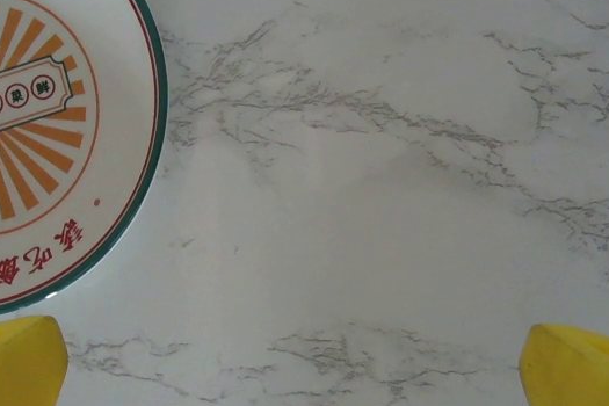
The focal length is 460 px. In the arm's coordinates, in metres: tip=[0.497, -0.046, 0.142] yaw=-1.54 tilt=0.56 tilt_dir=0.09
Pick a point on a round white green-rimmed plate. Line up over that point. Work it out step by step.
Round white green-rimmed plate: pixel (43, 100)
Going straight down, the gripper lands at: (302, 275)
Offset right in the image: about -0.132 m
Offset up in the image: about 0.085 m
Image right, in the arm's axes = (cos(yaw), sin(yaw)) = (cos(-1.54), sin(-1.54)) = (0.031, -1.000)
Image up, in the arm's axes = (-sin(yaw), cos(yaw)) = (1.000, 0.031)
Move = offset right * image right + offset up * image up = -0.132 * (0.031, -1.000) + 0.085 * (1.000, 0.031) = (0.081, 0.135) m
New position = tip + move = (0.497, -0.046) + (0.081, 0.135) = (0.578, 0.089) m
Length of the move = sqrt(0.081^2 + 0.135^2) = 0.157 m
Lined up before the move (within 0.02 m)? 0.157 >= 0.02, so no
